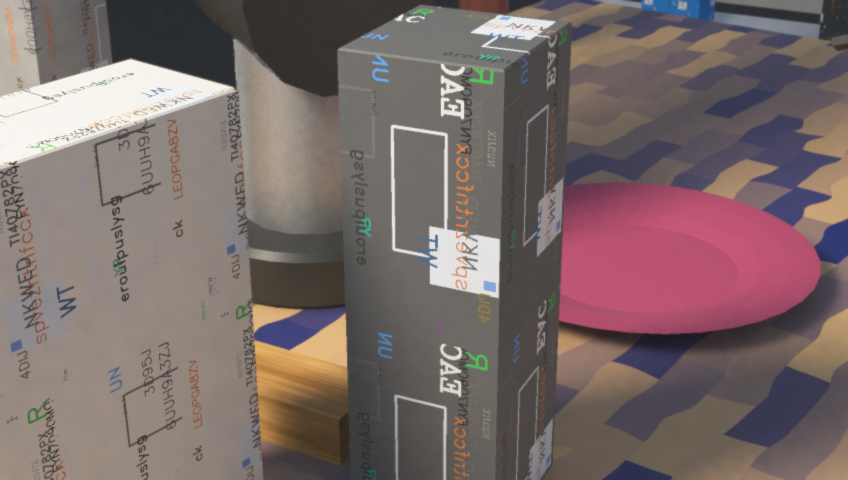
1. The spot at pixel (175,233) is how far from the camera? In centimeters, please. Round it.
48 centimetres
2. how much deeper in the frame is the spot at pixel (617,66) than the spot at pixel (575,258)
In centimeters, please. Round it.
37 centimetres
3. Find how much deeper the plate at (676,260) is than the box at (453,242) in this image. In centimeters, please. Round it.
30 centimetres
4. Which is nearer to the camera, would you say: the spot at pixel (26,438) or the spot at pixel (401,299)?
The spot at pixel (26,438)
